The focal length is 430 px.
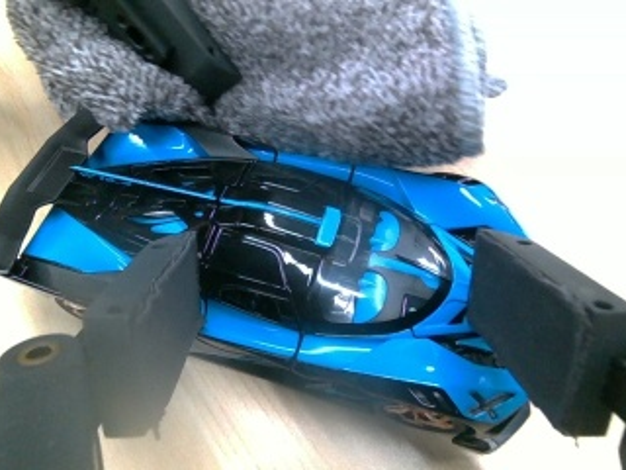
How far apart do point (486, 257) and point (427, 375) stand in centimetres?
3.0

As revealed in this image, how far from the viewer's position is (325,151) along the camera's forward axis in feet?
0.409

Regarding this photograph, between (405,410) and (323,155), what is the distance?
72mm

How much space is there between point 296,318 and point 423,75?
6.8 cm

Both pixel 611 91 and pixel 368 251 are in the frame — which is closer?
pixel 368 251

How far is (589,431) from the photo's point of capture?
0.215 ft

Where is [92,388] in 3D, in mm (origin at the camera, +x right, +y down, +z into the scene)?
(-33, 23, 62)

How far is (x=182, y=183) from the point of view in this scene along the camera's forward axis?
11.6 centimetres

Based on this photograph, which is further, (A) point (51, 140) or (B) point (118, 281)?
(A) point (51, 140)

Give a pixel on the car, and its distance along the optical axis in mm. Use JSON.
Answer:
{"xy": [294, 265], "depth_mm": 100}

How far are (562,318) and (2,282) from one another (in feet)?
0.515

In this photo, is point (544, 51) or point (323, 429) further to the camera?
point (544, 51)

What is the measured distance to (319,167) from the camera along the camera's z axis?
0.124 m

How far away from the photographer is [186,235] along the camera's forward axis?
3.45 inches

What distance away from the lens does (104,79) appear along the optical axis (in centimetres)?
11.6

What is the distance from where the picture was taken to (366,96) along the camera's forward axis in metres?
0.111

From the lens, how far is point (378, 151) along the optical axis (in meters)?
0.119

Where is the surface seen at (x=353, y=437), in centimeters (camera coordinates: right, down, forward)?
(1.0, 5.2, 11.0)
